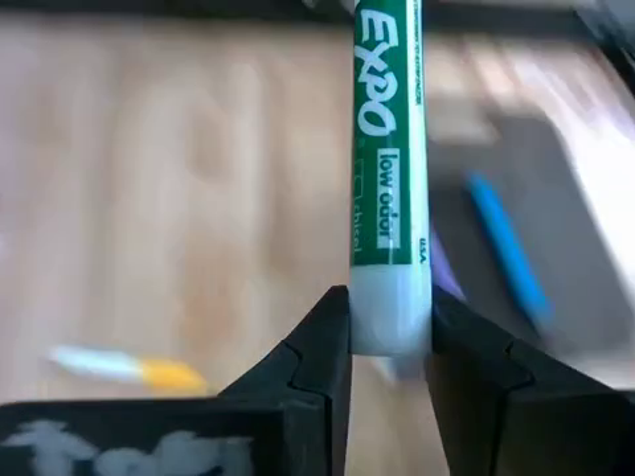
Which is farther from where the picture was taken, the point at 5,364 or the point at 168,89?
the point at 168,89

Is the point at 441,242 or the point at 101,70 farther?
the point at 101,70

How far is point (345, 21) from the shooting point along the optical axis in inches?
18.54

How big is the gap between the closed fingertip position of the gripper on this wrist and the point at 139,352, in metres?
0.228

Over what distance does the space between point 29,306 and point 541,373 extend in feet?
1.050

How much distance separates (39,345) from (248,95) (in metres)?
0.263

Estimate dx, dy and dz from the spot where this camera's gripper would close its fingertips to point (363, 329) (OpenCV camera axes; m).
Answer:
(-0.010, 0.000, -0.021)

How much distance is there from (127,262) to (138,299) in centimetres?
3.0

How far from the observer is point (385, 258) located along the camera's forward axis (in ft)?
0.289

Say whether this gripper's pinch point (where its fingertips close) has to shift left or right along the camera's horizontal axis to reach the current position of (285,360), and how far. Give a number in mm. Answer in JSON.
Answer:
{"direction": "left", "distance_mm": 24}

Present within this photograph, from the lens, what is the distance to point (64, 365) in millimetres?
273

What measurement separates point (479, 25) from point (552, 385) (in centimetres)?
53.1

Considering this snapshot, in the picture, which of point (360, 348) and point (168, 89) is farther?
point (168, 89)

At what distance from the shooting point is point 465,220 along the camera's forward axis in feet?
1.180

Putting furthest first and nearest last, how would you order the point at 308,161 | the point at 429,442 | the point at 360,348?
the point at 308,161
the point at 429,442
the point at 360,348

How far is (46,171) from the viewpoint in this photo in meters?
0.348

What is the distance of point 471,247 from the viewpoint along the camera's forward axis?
1.135 ft

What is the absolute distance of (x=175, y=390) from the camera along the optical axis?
0.272 meters

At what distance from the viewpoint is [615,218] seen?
0.378 meters

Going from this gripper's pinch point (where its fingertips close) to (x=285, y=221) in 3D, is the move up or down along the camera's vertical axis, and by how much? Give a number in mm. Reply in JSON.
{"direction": "up", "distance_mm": 31}

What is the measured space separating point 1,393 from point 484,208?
1.174 feet

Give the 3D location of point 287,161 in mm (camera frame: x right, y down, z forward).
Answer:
(-25, -65, 375)

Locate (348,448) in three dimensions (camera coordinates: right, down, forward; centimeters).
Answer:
(2.0, 13.2, 26.7)

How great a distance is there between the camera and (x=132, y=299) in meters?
0.302

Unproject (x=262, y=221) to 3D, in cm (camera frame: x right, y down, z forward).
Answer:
(-4.2, -1.3, 34.3)

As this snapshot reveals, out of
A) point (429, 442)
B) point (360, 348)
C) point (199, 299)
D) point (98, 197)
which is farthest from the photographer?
point (98, 197)

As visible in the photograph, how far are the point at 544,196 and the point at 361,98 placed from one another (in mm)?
350
